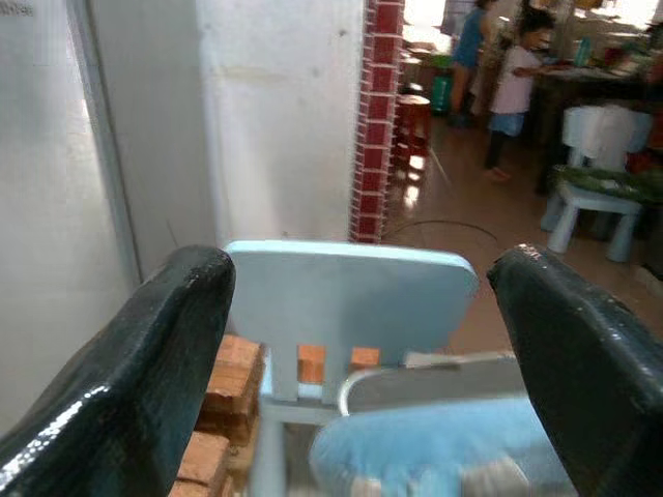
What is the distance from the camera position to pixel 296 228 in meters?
1.009

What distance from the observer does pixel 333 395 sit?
78.1 cm

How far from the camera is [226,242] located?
1.041 m

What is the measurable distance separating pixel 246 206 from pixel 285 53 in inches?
13.98

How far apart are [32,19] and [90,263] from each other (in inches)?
10.72

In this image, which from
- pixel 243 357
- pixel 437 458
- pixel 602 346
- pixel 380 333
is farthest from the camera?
pixel 243 357

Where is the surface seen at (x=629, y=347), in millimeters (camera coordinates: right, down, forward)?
(46, 15, 62)

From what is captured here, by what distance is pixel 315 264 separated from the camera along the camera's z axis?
0.592 m

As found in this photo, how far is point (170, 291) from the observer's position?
0.239 ft

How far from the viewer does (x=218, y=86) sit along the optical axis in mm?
880

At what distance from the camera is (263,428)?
2.823 ft

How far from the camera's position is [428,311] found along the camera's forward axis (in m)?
0.646

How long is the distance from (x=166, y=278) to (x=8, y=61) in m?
0.463

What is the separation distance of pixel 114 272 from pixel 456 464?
46.8 centimetres

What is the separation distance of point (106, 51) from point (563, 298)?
580mm

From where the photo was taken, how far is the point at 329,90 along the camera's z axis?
0.862m

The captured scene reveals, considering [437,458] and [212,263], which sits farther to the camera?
[437,458]

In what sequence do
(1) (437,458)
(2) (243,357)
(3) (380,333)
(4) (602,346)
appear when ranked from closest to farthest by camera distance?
(4) (602,346) < (1) (437,458) < (3) (380,333) < (2) (243,357)

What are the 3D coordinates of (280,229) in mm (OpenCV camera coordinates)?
(-121, -41, 1014)

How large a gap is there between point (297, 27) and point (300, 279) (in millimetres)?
527

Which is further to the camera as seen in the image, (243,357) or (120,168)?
(243,357)

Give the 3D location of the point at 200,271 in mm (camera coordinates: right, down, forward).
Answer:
(-26, 5, 82)

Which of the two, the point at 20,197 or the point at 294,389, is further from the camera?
the point at 294,389
